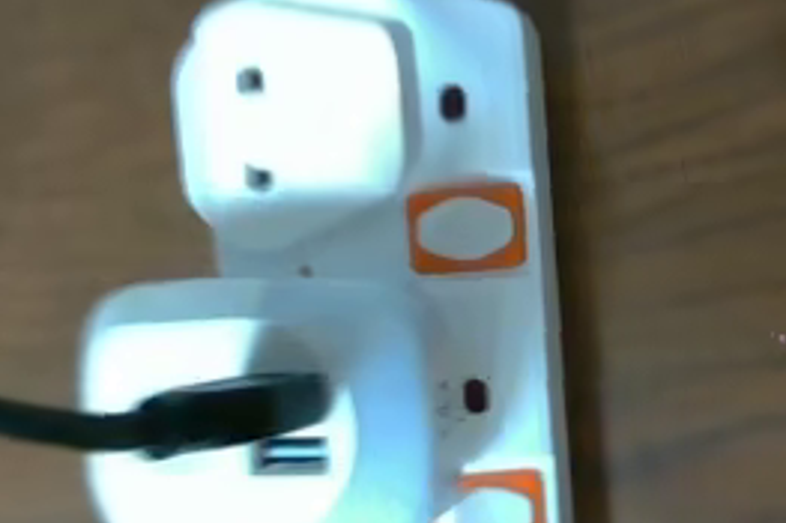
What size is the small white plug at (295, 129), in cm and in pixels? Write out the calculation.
Real size ≈ 4.5 cm
Opposite edges: (295, 4), (295, 240)
Size in the image = 240 − 4 = 236 px
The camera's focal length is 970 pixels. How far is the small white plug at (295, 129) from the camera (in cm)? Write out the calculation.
Depth = focal length × real size / size in the image = 970 × 4.5 / 236 = 18.5 cm
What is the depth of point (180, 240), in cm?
22.8
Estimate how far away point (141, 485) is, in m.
0.169
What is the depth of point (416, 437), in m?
0.156
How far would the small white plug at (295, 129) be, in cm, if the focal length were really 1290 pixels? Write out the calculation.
Depth = focal length × real size / size in the image = 1290 × 4.5 / 236 = 24.6 cm
